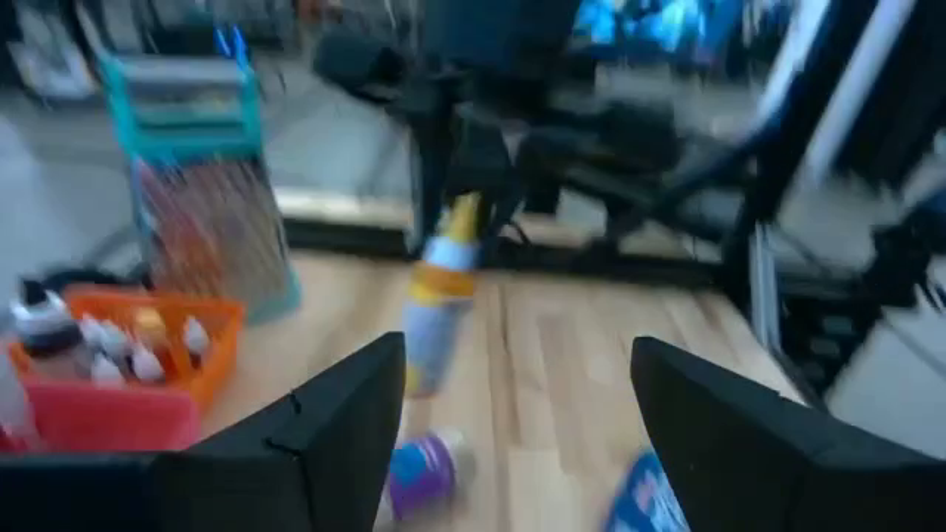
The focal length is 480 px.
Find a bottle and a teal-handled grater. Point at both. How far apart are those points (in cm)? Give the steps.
Bottle: at (432, 467), depth: about 33.0 cm
Teal-handled grater: at (182, 101), depth: about 41.7 cm
Offset across the image: about 36.5 cm
Depth offset = 41.7 - 33.0 = 8.7 cm
Distance = sqrt(offset across the image^2 + depth offset^2) = sqrt(36.5^2 + 8.7^2) = 37.5 cm
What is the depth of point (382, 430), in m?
0.088
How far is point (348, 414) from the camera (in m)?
0.072
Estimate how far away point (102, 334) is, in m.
0.401
